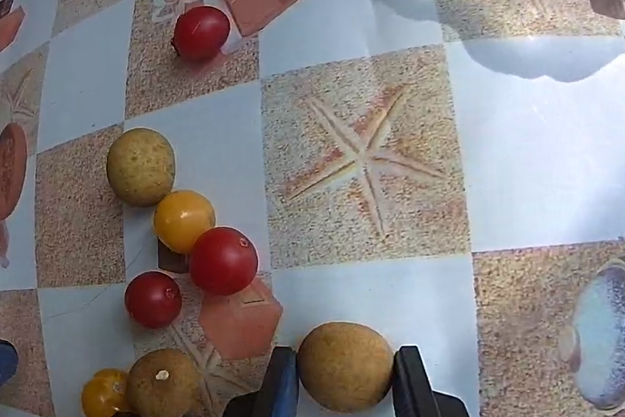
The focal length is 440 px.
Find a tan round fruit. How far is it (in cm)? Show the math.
Pixel: (344, 361)
Opposite edges: (339, 411), (349, 322)
Apparent size = √((349 - 339)² + (411 - 322)²) = 90 px
Physical size ≈ 2.4 cm
Depth = focal length × physical size / apparent size = 440 × 2.4 / 90 = 11.7 cm
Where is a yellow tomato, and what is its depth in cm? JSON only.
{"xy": [181, 216], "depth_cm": 13.1}
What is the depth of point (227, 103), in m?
0.14
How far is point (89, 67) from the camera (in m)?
0.17
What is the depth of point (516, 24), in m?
0.12
